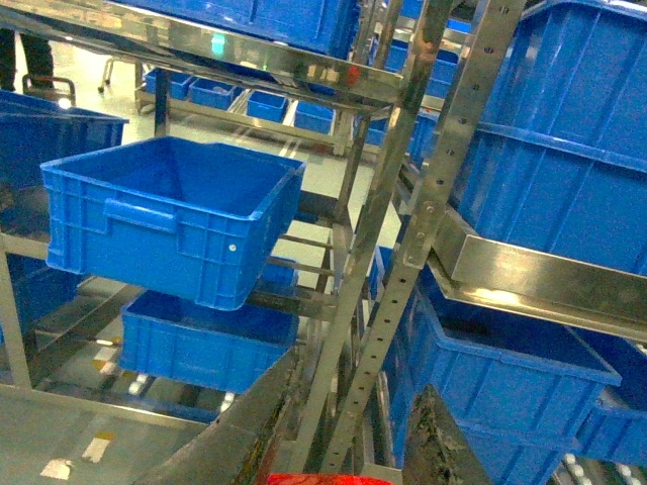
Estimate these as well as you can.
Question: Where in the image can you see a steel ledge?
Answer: (525, 278)

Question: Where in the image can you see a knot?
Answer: No knot in view, so I can't say.

